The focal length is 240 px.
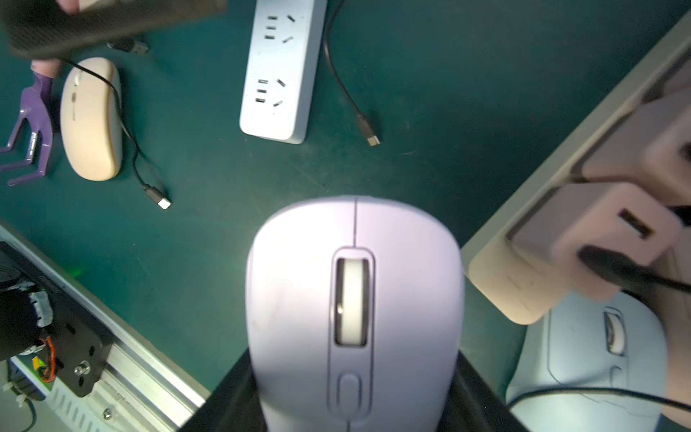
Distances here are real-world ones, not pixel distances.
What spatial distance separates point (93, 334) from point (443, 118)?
1.230 ft

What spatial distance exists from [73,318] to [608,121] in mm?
459

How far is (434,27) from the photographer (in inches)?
6.93

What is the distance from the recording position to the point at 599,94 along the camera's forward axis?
0.503 feet

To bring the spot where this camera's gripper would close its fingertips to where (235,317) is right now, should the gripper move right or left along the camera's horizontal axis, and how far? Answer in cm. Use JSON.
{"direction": "left", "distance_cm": 10.4}

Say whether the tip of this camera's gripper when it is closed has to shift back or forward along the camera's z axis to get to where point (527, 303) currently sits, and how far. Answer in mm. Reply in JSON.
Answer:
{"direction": "forward", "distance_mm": 47}

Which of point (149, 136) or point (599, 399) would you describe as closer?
point (599, 399)

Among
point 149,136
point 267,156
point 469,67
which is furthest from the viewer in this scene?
point 149,136

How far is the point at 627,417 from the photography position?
0.125m

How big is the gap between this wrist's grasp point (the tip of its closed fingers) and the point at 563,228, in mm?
93

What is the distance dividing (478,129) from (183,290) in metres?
0.283

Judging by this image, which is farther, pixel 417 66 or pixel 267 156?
pixel 267 156

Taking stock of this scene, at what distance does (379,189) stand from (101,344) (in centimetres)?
31.0

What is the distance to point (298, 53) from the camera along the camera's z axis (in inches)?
6.71

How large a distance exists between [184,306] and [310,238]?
233mm

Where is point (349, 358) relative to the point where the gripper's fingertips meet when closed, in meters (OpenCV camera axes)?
(-0.004, -0.015, -0.034)

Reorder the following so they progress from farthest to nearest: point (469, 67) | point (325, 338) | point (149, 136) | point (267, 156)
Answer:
point (149, 136)
point (267, 156)
point (469, 67)
point (325, 338)

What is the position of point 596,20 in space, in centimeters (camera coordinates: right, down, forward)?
(16.1, -10.8, 15.4)

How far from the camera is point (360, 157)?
189 mm

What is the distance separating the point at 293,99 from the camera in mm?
173

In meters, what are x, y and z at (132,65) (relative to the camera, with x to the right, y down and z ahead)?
(-0.213, -0.128, 0.241)

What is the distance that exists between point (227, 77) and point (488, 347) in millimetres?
289

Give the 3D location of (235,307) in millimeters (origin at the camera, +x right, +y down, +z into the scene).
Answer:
(-98, 86, 216)

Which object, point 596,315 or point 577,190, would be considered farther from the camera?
point 596,315

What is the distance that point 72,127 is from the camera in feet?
0.753

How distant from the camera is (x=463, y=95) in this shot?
0.565 ft

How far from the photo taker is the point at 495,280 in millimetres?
145
